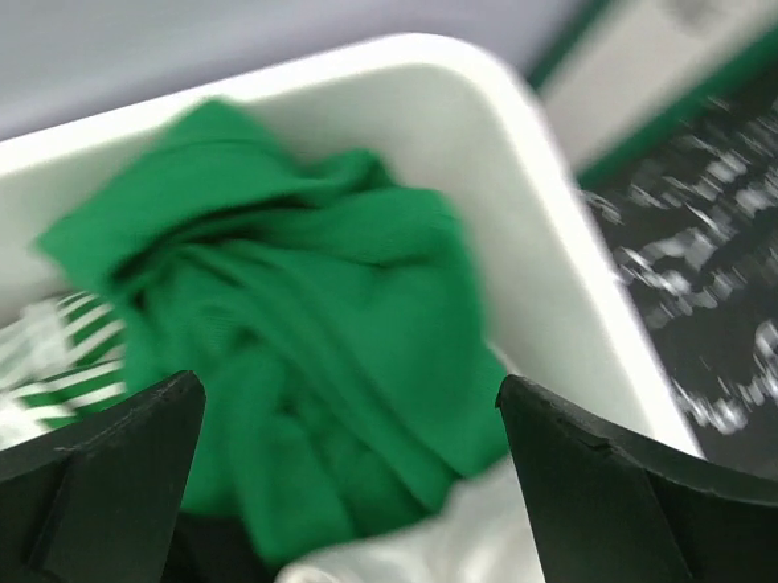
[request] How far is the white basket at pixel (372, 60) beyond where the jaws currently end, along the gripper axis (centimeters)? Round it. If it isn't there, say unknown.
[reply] 11 centimetres
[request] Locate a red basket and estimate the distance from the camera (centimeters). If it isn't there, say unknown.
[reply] unknown
